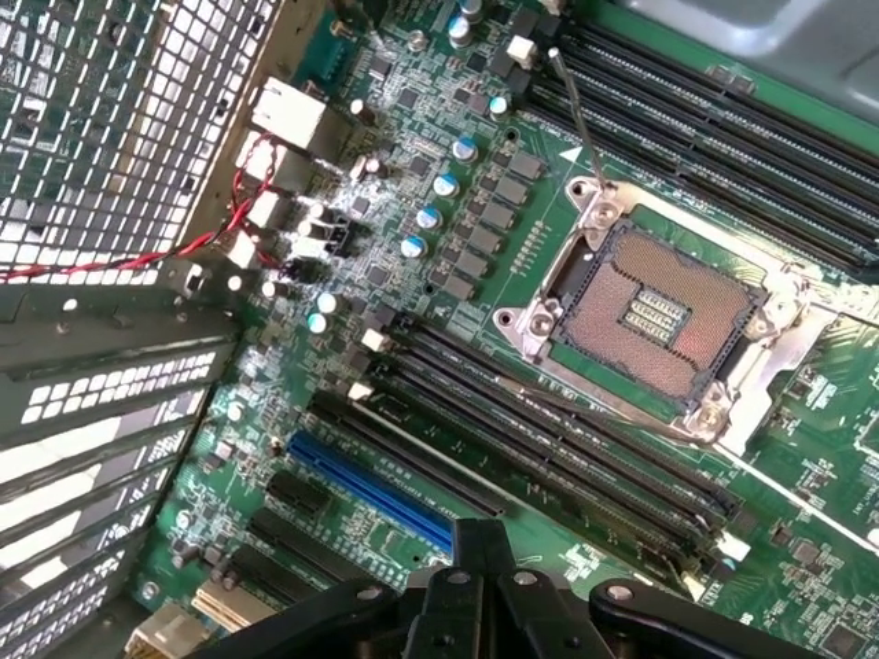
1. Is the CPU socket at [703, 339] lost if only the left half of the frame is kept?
Yes
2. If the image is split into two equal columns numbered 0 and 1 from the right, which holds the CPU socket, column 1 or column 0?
Column 0
